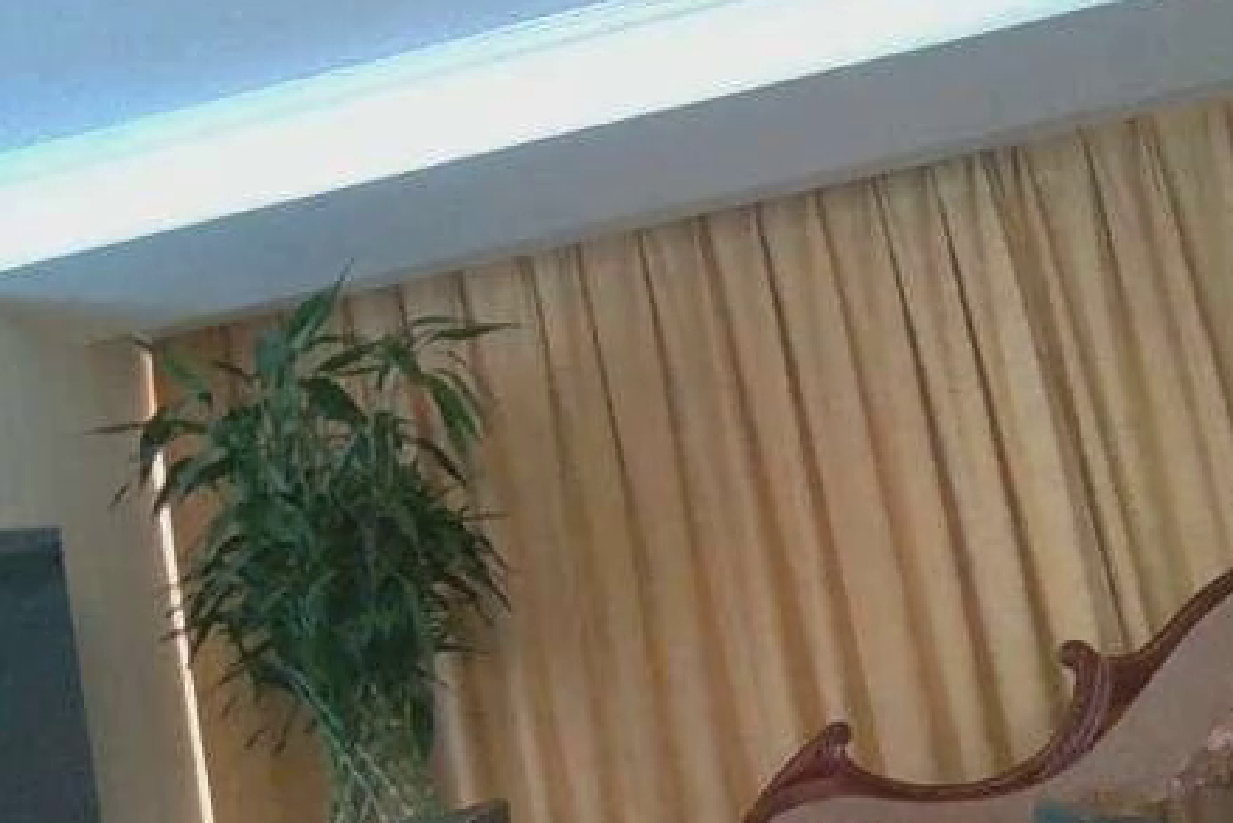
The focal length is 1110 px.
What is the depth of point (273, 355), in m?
2.502
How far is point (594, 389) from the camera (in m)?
3.164
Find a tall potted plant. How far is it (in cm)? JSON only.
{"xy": [341, 565], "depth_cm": 239.0}
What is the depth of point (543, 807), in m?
3.077
